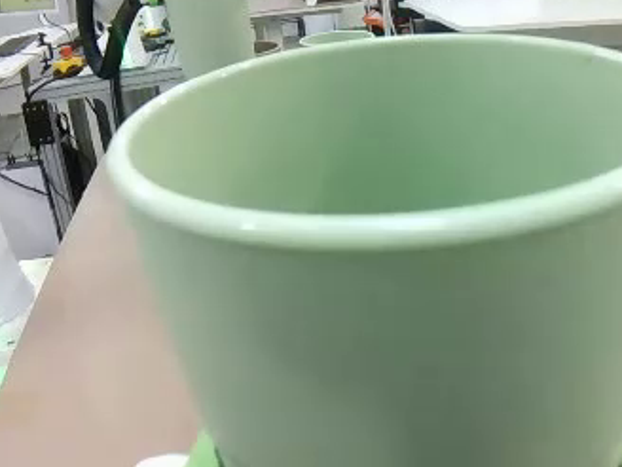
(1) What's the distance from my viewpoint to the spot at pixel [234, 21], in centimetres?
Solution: 58.8
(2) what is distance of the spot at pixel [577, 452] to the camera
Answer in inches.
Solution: 2.9
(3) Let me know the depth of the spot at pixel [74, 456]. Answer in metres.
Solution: 0.426
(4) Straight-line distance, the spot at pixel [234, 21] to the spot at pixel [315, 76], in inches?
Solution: 19.9
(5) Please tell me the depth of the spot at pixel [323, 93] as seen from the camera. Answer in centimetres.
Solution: 11.6
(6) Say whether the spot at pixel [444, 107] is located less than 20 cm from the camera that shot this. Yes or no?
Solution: yes
